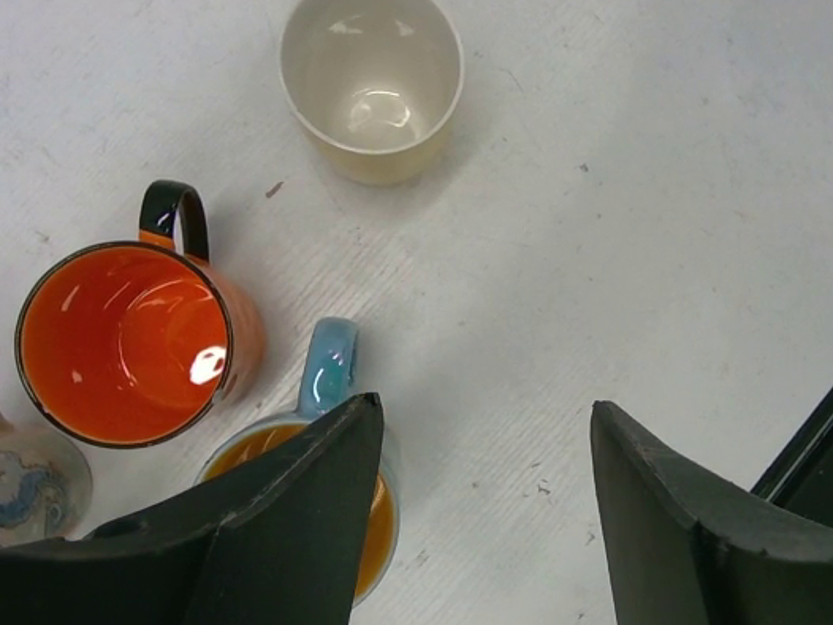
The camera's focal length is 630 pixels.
Measuring horizontal pixel position from the image's left edge, is the orange mug at (135, 337) nearer to that edge than the tall cream mug at (371, 49)?

yes

If this photo were mirrored horizontally, would the tall cream mug at (371, 49) appear to the left or right of the orange mug at (135, 337)?

left

